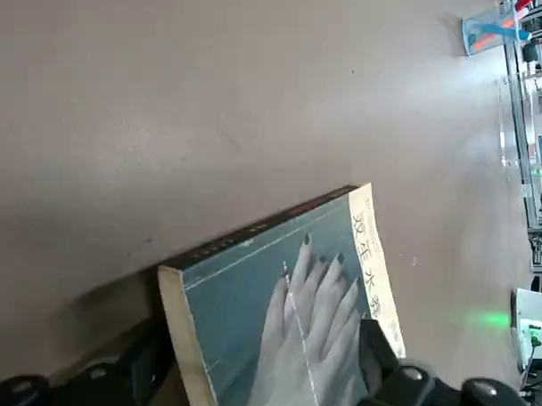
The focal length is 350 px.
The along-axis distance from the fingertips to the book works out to 0.9 cm.
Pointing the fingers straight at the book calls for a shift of 0.2 cm left and 0.8 cm up.
